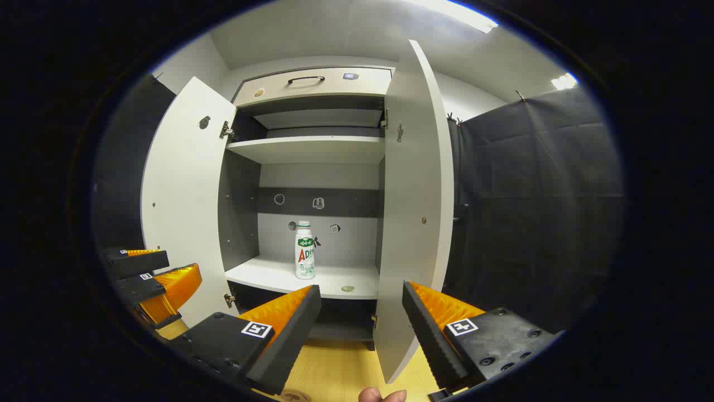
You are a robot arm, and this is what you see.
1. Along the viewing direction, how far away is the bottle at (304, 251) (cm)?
Around 50.6 centimeters
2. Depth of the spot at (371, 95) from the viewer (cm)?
Around 42.1 centimeters
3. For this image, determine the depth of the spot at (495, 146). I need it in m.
Around 0.785 meters
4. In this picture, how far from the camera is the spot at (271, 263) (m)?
Around 0.596 meters
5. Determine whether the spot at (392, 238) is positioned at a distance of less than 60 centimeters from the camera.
Yes
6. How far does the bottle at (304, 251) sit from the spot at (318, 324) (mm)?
Around 336 millimeters
